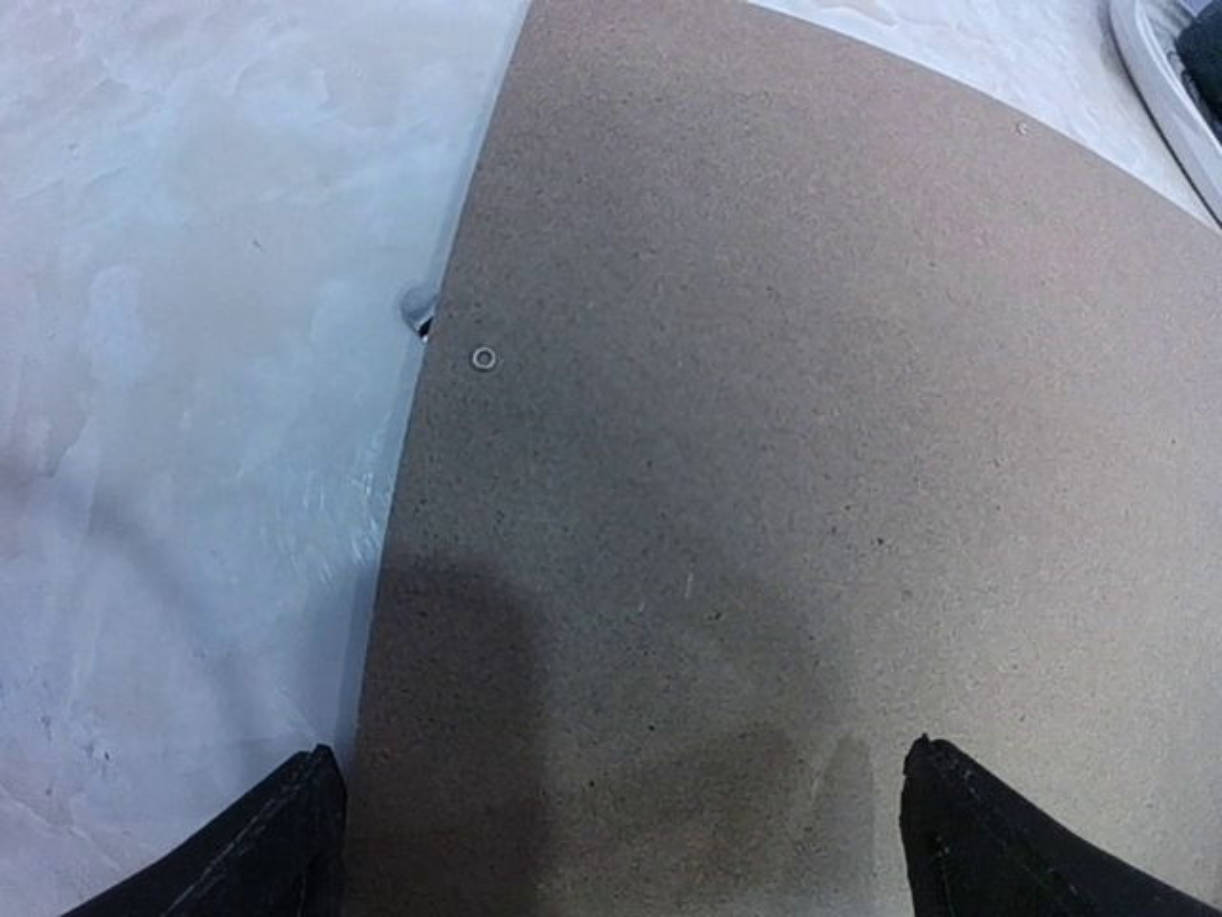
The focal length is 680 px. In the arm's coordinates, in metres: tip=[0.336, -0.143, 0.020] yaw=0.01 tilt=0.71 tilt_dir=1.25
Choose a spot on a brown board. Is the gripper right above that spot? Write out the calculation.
Brown board: pixel (829, 463)
Going straight down, the gripper lands at: (606, 780)
Error right in the image ≈ 0.045 m
Error up in the image ≈ 0.054 m
Image right, in the arm's axes = (cos(yaw), sin(yaw)) = (cos(0.01), sin(0.01)) = (1.000, 0.010)
Image up, in the arm's axes = (-sin(yaw), cos(yaw)) = (-0.010, 1.000)
Move = error right * image right + error up * image up = 0.045 * (1.000, 0.010) + 0.054 * (-0.010, 1.000) = (0.044, 0.054) m
New position = tip + move = (0.336, -0.143) + (0.044, 0.054) = (0.380, -0.089) m
Distance to move = sqrt(0.044^2 + 0.054^2) = 0.070 m
Lined up (within 0.02 m)? 0.070 >= 0.02, so no
